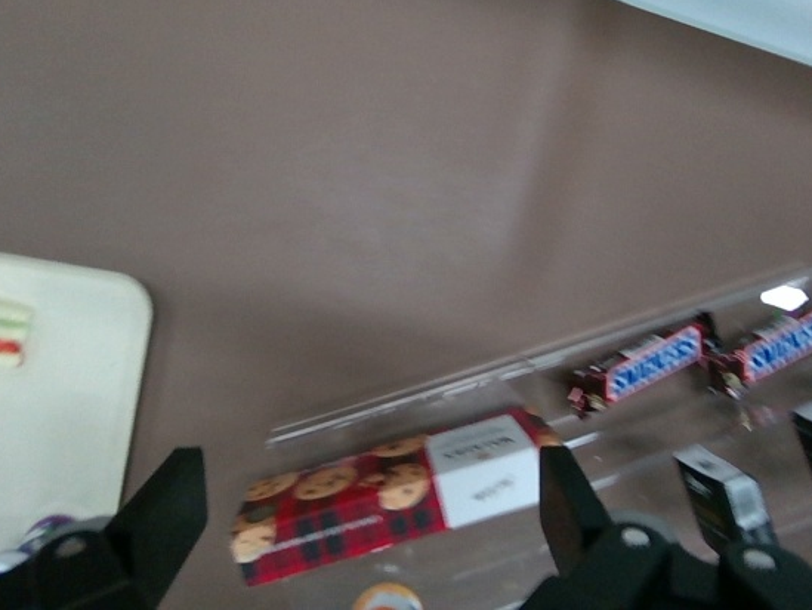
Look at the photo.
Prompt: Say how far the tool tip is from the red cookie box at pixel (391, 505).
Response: The straight-line distance between the gripper tips and the red cookie box is 26.3 centimeters.

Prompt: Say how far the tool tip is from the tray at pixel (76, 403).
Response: The straight-line distance between the gripper tips and the tray is 42.8 centimeters.

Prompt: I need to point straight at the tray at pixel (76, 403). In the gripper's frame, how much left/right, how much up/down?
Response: The alignment correction needed for the tray at pixel (76, 403) in gripper coordinates is 27.6 centimeters to the left and 11.2 centimeters down.

